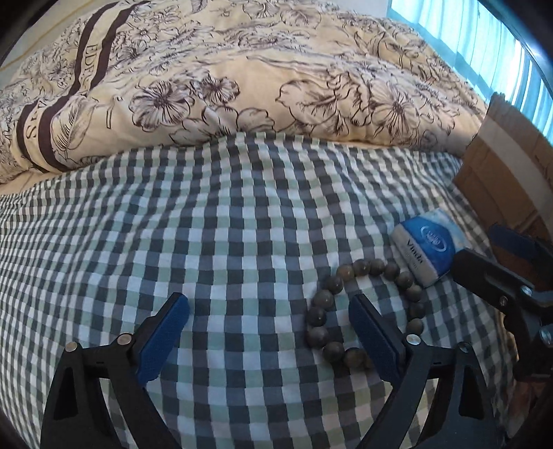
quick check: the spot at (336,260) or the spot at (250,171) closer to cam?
The spot at (336,260)
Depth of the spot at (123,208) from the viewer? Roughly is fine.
155 millimeters
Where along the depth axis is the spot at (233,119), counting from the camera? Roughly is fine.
182 millimeters
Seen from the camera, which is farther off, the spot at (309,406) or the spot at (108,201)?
The spot at (108,201)
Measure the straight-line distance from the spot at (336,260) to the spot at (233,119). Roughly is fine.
158 millimeters
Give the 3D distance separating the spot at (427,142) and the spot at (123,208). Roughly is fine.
376 millimeters
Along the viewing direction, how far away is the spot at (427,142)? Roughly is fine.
218 millimeters
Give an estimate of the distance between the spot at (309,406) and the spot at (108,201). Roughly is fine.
223 millimeters
